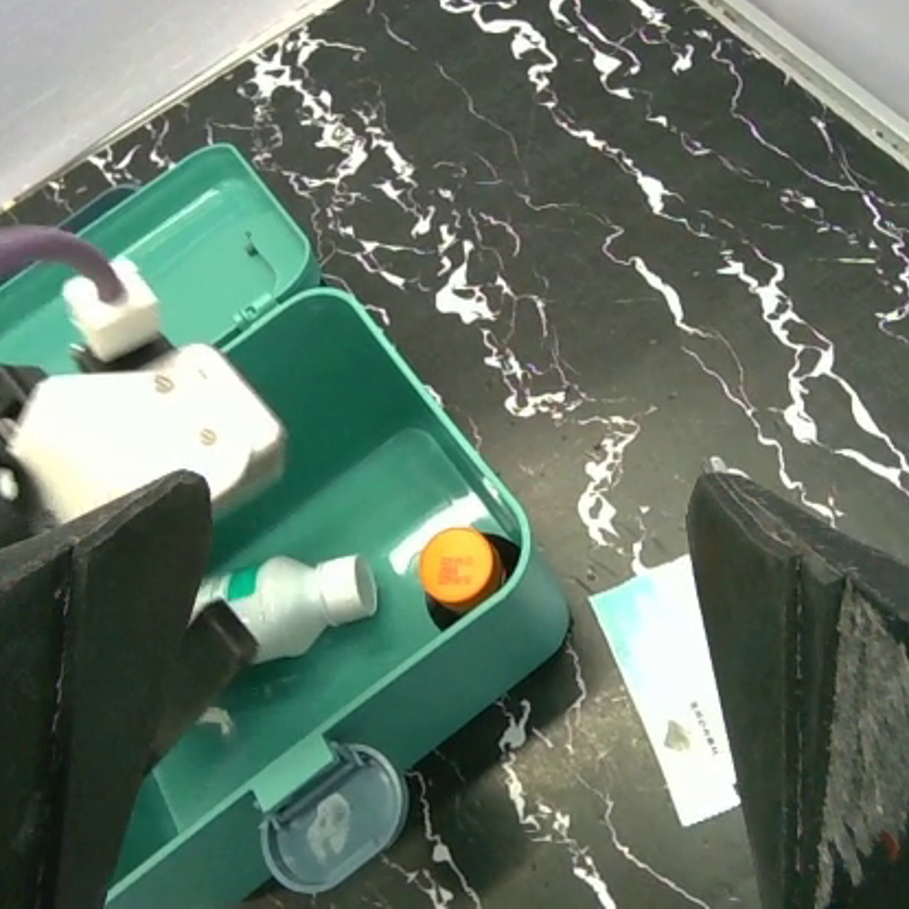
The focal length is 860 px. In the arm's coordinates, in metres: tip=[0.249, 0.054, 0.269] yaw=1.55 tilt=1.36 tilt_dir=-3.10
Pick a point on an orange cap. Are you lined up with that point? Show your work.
Orange cap: at (461, 568)
Where the gripper would land if lowered vertically: (624, 694)
Gap right in the picture ≈ -0.045 m
Gap up in the picture ≈ 0.032 m
Picture right, in the arm's axes = (cos(yaw), sin(yaw)) = (cos(1.55), sin(1.55)) = (0.021, 1.000)
Picture up, in the arm's axes = (-sin(yaw), cos(yaw)) = (-1.000, 0.021)
Move = gap right × picture right + gap up × picture up = -0.045 × (0.021, 1.000) + 0.032 × (-1.000, 0.021) = (-0.033, -0.044) m
New position = tip + move = (0.249, 0.054) + (-0.033, -0.044) = (0.216, 0.010) m
Length of the move = √((-0.033)² + (-0.044)²) = 0.055 m
Lined up (within 0.02 m)? 0.055 ≥ 0.02, so no
